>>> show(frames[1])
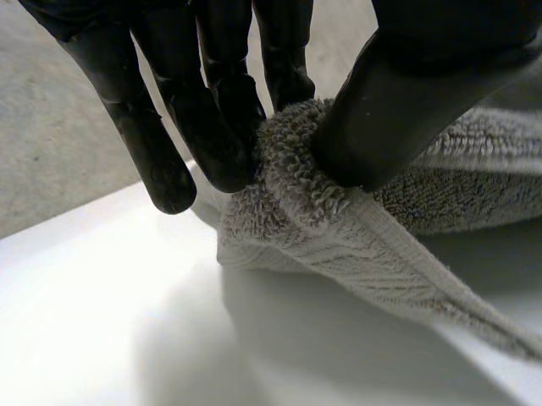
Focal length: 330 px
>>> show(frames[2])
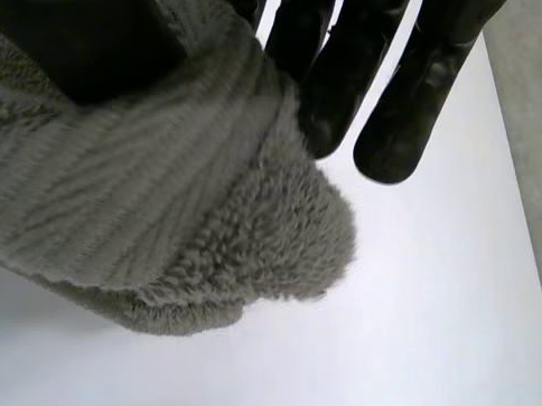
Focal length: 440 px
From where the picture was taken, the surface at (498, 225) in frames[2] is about 0.55m away.
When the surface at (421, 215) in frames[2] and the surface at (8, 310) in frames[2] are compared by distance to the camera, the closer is the surface at (8, 310) in frames[2].
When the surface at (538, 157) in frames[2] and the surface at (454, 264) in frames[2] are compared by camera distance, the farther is the surface at (538, 157) in frames[2].
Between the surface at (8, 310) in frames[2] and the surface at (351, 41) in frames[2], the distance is 0.16m.
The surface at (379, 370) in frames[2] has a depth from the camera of 0.34m.
